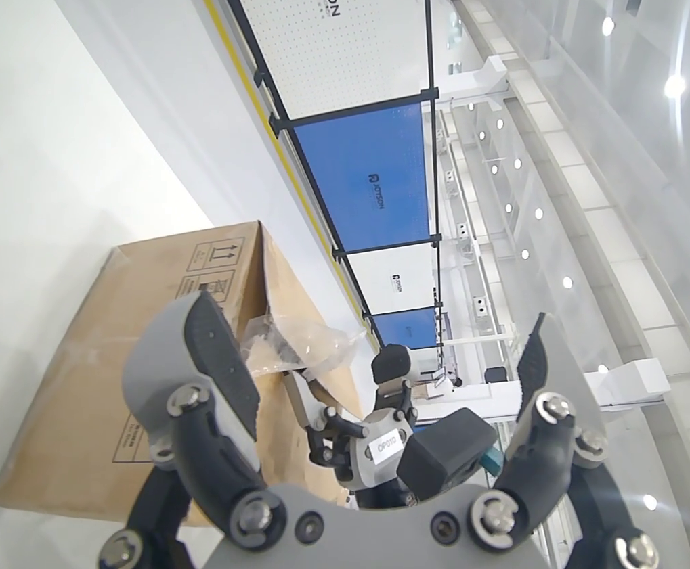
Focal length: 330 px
Please determine whether pixel column 672, row 205 is closer to the camera than pixel column 318, row 183. True or false?

false

Range to pixel column 529, row 157? [feet]

It's 21.0 feet away.

If I drew a straight line from pixel column 318, row 183 to pixel column 310, row 251, how long would it be? [feet]

I'd say 1.9 feet.

Please tell me the depth of pixel column 662, row 145 as seen from the camera. [feet]

I'd say 13.6 feet.

